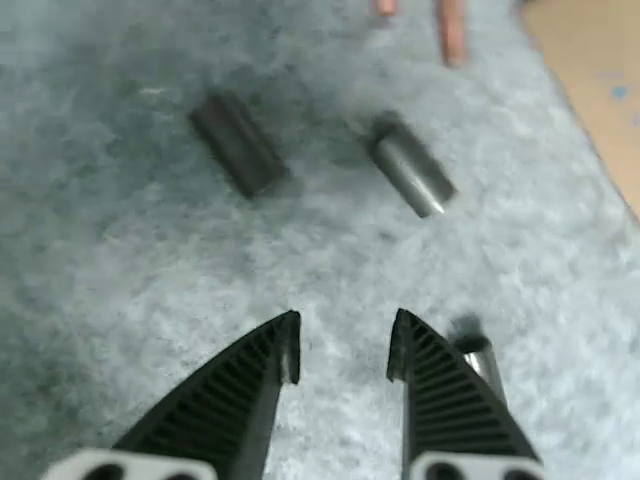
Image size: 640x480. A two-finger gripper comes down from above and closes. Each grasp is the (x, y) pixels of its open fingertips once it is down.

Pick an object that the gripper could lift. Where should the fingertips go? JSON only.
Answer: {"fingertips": [[189, 182], [283, 114]]}

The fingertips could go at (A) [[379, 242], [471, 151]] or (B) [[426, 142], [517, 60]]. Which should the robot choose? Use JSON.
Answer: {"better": "A", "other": "misses"}

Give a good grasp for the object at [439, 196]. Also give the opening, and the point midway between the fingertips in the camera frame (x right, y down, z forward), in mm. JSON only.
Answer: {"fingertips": [[371, 209], [440, 136]], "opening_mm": 40, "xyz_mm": [29, -26, 175]}

